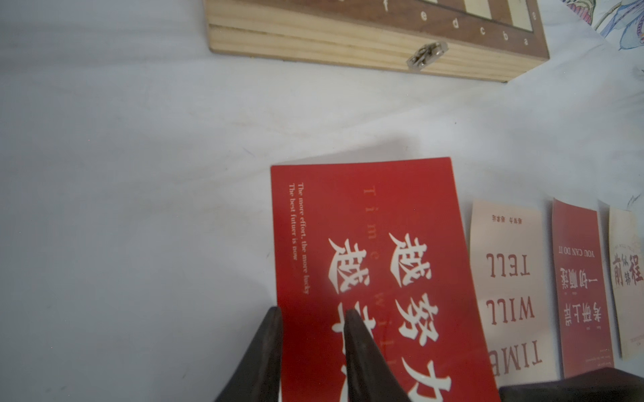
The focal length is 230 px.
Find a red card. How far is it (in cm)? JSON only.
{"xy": [372, 252], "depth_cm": 10.7}
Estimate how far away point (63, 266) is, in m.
0.074
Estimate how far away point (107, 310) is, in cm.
7.7
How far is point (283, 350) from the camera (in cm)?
9.6
